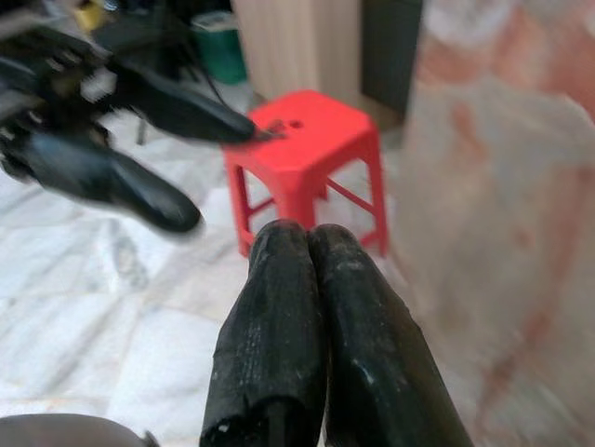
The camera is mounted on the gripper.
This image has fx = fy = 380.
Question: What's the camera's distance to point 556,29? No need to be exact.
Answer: Looking through the camera, point 556,29 is about 17 centimeters away.

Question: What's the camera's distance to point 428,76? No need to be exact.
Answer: Looking through the camera, point 428,76 is about 25 centimeters away.

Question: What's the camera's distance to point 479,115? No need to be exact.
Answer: Looking through the camera, point 479,115 is about 23 centimeters away.

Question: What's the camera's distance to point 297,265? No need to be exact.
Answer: Looking through the camera, point 297,265 is about 7 centimeters away.

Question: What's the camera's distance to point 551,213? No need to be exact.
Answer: Looking through the camera, point 551,213 is about 21 centimeters away.

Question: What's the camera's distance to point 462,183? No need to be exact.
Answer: Looking through the camera, point 462,183 is about 27 centimeters away.

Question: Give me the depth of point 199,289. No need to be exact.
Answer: The estimated depth of point 199,289 from the camera is 104 centimeters.

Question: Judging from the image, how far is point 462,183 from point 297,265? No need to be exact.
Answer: Measured point to point, point 462,183 and point 297,265 are 23 centimeters apart.

